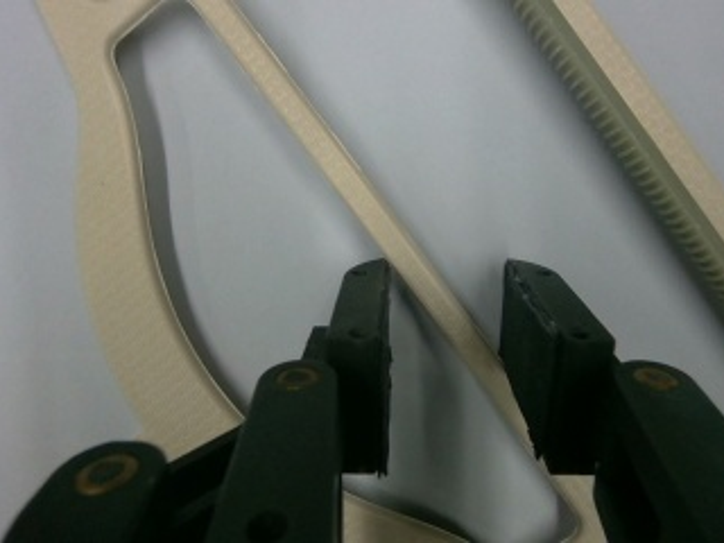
[request] Tell me if point x=143, y=378 is nearer to the camera than 200 millimeters.
[reply] yes
[request] How far away does point x=44, y=399 sit from the point where this was shot in millimeters?
[reply] about 110 millimeters
[request] Can you tell how far point x=489, y=148 is from the camera in millimeters?
[reply] about 102 millimeters
[request] Estimate how far from the lens point x=537, y=191 is. Use millimeters.
[reply] about 101 millimeters
